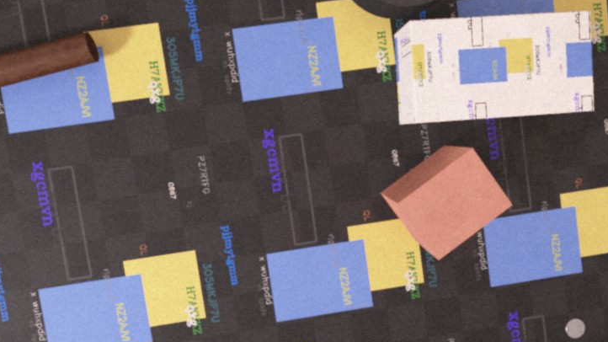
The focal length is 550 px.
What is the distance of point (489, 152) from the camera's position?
483 millimetres

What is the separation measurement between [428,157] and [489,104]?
0.271 ft

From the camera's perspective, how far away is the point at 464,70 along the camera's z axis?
0.415 metres

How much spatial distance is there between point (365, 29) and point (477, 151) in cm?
14.7

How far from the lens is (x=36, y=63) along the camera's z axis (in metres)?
0.442

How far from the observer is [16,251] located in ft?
1.563

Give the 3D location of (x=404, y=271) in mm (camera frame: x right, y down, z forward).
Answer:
(91, 91, 488)

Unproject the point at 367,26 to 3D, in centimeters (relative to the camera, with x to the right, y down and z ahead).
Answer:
(5.5, -12.5, 47.2)

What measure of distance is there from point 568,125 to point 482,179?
137 millimetres

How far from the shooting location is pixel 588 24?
1.364 feet

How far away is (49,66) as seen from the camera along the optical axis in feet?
1.458

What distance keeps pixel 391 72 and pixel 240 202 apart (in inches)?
6.85

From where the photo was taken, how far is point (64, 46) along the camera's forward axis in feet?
1.448

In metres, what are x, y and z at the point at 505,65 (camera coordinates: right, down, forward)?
(0.156, -0.082, 0.416)

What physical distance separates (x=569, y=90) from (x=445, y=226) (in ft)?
0.476

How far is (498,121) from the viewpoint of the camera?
1.581 ft

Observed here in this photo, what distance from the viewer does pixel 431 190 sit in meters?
0.408

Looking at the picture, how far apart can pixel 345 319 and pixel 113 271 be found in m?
0.208
